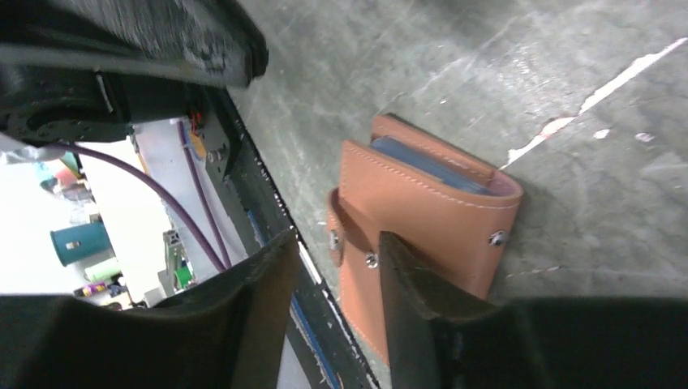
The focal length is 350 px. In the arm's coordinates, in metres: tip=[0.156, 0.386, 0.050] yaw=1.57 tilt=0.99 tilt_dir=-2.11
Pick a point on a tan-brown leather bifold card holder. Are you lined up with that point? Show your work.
Tan-brown leather bifold card holder: pixel (419, 190)
Going straight down, the gripper lands at: (367, 225)
Offset right in the picture ≈ 0.029 m
Offset up in the picture ≈ 0.027 m
Picture right, in the arm's axes = (cos(yaw), sin(yaw)) = (cos(1.57), sin(1.57)) = (0.001, 1.000)
Picture up, in the arm's axes = (-sin(yaw), cos(yaw)) = (-1.000, 0.001)
Move = offset right · picture right + offset up · picture up = 0.029 · (0.001, 1.000) + 0.027 · (-1.000, 0.001) = (-0.027, 0.029) m
New position = tip + move = (0.156, 0.386) + (-0.027, 0.029) = (0.129, 0.415) m
Length of the move = √((-0.027)² + 0.029²) = 0.040 m
Lined up (within 0.02 m)? 0.040 ≥ 0.02, so no
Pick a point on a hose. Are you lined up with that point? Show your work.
Hose: pixel (75, 149)
Going straight down, the gripper lands at: (367, 225)
Offset right in the picture ≈ -0.260 m
Offset up in the picture ≈ -0.009 m, ignoring height (the point only appears above the landing spot because of the viewpoint)
Picture right, in the arm's axes = (cos(yaw), sin(yaw)) = (cos(1.57), sin(1.57)) = (0.001, 1.000)
Picture up, in the arm's axes = (-sin(yaw), cos(yaw)) = (-1.000, 0.001)
Move = offset right · picture right + offset up · picture up = -0.260 · (0.001, 1.000) + (-0.009) · (-1.000, 0.001) = (0.009, -0.260) m
New position = tip + move = (0.156, 0.386) + (0.009, -0.260) = (0.165, 0.126) m
Length of the move = √(0.009² + (-0.260)²) = 0.260 m
Lined up (within 0.02 m)? 0.260 ≥ 0.02, so no
